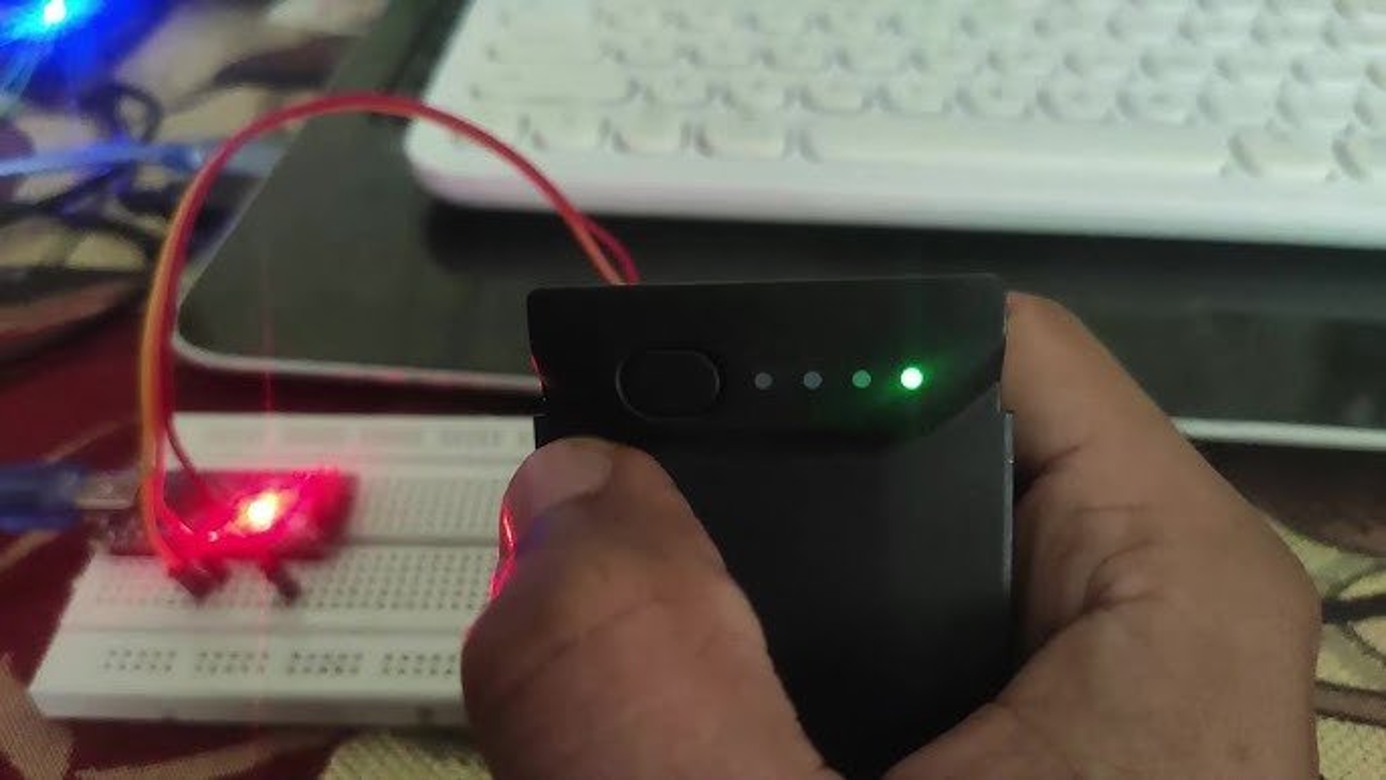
[request] I'd like the real length of the keyboard key at [1021, 154], please.
A. 0.047 m
B. 0.103 m
[reply] B
[request] Please tell me the depth of the keyboard key at [1021, 154] as seen from the camera.
A. 1.631 m
B. 0.506 m
C. 0.909 m
[reply] B
